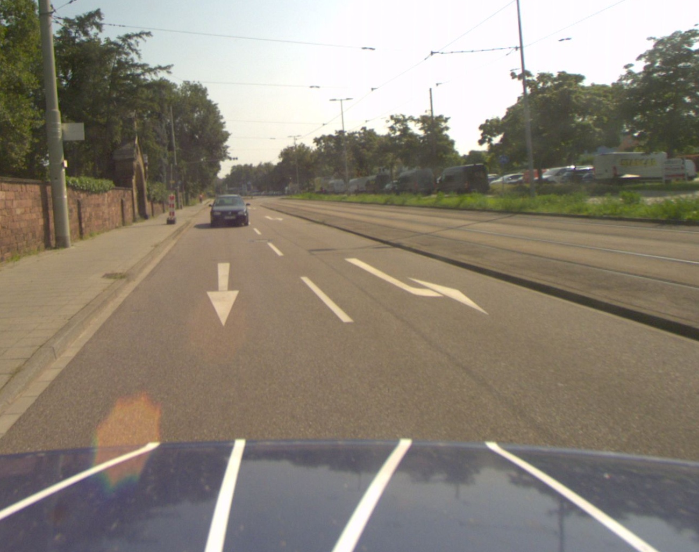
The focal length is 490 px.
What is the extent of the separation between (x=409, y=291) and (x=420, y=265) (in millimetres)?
2649

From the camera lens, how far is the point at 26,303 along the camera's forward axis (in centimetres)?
665

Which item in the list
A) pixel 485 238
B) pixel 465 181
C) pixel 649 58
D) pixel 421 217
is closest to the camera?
pixel 485 238

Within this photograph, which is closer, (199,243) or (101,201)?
(199,243)

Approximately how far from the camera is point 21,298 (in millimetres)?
7033

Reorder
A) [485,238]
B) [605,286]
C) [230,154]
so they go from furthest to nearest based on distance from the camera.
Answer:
[230,154] → [485,238] → [605,286]

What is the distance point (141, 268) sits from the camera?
972 cm

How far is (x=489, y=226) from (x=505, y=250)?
5.50 meters

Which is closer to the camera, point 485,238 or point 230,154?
point 485,238

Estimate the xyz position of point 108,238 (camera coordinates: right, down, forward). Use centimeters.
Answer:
(-889, -122, 1660)

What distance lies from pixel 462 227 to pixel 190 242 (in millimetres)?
9065

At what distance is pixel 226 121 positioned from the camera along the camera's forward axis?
65864 millimetres

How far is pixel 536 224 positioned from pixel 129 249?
494 inches

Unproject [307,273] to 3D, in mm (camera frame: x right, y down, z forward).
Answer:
(-920, -55, 9902)

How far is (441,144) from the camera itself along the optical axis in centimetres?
5306

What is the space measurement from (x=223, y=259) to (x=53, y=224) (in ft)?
17.8

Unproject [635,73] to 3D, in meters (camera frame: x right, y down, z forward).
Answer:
(17.86, -13.26, 34.80)

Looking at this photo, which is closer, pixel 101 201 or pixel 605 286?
pixel 605 286

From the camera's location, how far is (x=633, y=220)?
50.6ft

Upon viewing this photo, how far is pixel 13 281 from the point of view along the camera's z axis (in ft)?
27.2

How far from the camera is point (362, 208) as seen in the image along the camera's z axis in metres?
32.7

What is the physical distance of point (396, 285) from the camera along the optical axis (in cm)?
875

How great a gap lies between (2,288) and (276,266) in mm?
5371
